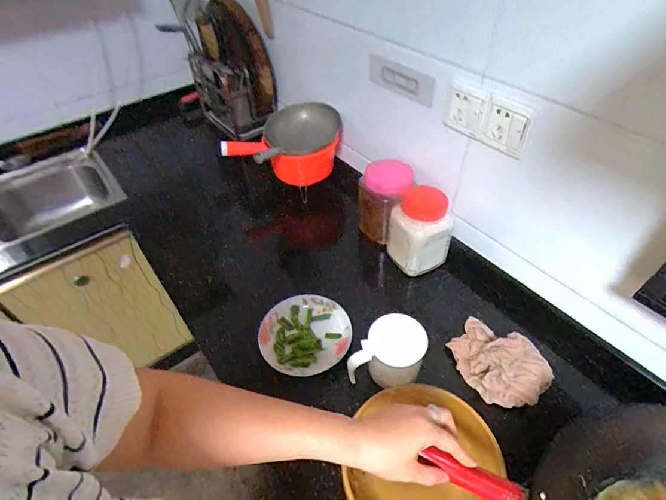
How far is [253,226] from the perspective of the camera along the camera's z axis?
1.230m

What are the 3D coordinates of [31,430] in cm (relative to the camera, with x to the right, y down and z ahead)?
(-17.3, 10.3, 22.5)

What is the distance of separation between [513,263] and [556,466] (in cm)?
39.4

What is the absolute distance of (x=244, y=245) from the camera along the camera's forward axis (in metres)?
1.256

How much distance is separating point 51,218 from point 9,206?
0.124m

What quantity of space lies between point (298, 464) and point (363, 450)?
0.251 meters

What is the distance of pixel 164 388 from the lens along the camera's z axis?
38.5cm

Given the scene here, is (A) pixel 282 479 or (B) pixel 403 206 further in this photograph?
(B) pixel 403 206

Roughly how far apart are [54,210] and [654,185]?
1574mm

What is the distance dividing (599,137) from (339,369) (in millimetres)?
574

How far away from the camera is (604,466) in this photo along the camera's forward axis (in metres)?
0.514

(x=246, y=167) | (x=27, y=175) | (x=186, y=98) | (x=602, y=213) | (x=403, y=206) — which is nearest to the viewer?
(x=602, y=213)

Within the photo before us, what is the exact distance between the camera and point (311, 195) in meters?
1.138

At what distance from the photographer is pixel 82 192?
1.290 metres

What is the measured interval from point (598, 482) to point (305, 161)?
2.777 ft

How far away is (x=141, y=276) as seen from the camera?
1.201m

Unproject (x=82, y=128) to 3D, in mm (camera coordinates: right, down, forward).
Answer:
(-790, -383, 1238)

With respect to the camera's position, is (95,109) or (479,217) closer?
(479,217)

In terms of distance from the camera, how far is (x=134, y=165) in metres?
1.293

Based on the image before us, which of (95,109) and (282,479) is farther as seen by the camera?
(95,109)

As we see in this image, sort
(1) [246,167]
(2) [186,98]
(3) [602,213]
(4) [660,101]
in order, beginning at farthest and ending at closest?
1. (2) [186,98]
2. (1) [246,167]
3. (3) [602,213]
4. (4) [660,101]

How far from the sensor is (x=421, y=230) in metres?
0.791

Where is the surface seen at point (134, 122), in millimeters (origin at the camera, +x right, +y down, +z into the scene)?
(-628, -403, 1242)
